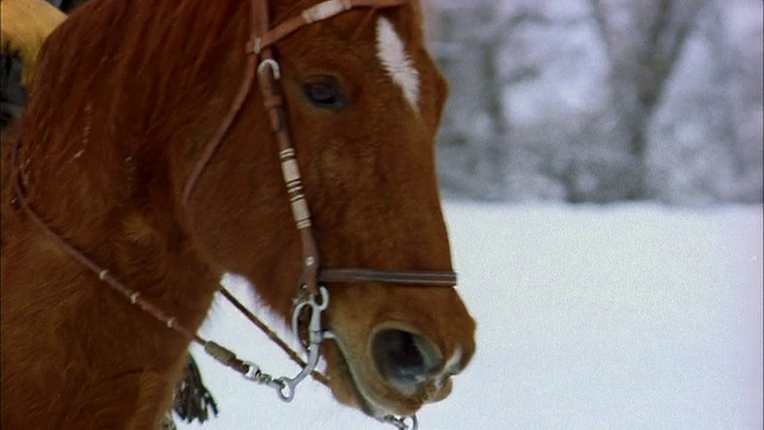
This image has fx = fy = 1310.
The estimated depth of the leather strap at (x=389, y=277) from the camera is 1.6m.
